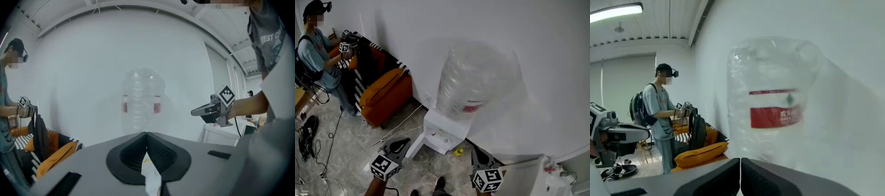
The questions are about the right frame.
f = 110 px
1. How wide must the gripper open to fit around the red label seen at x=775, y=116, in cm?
Approximately 5.2 centimeters.
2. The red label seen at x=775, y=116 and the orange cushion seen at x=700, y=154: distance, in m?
Just about 0.856 meters.
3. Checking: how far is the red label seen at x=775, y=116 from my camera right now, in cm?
Roughly 25.6 centimeters.
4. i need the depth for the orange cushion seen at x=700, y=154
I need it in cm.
Roughly 86.4 centimeters from the viewpoint.
